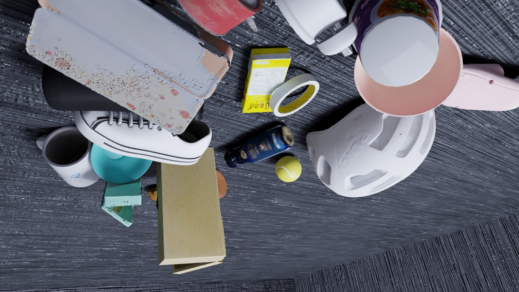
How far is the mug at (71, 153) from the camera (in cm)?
71.2
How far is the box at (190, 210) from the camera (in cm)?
81.1
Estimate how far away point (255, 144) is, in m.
0.787
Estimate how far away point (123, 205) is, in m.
0.729
